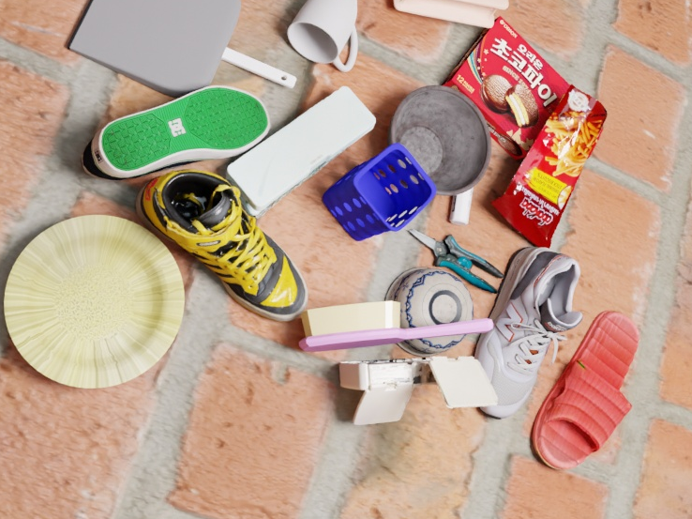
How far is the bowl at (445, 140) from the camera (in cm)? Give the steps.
Opposite edges: (406, 95), (481, 177)
Physical span across the line of sight ≈ 14.6 cm
Apparent span = sqrt((481 - 406)^2 + (177 - 95)^2) = 111 px
Focal length ≈ 860 px
Distance = focal length * physical span / apparent span = 860 * 14.6 / 111 = 113.1 cm
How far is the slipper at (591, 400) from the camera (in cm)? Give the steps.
Opposite edges: (634, 324), (547, 465)
Physical span across the line of sight ≈ 22.6 cm
Apparent span = sqrt((634 - 547)^2 + (465 - 324)^2) = 166 px
Distance = focal length * physical span / apparent span = 860 * 22.6 / 166 = 117.1 cm
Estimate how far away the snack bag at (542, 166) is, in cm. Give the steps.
Opposite edges: (598, 100), (516, 230)
Physical span across the line of sight ≈ 21.3 cm
Apparent span = sqrt((598 - 516)^2 + (230 - 100)^2) = 154 px
Distance = focal length * physical span / apparent span = 860 * 21.3 / 154 = 118.9 cm
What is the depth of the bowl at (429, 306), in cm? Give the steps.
Opposite edges: (429, 267), (429, 355)
Physical span across the line of sight ≈ 11.3 cm
Apparent span = 355 - 267 = 88 px
Distance = focal length * physical span / apparent span = 860 * 11.3 / 88 = 110.4 cm
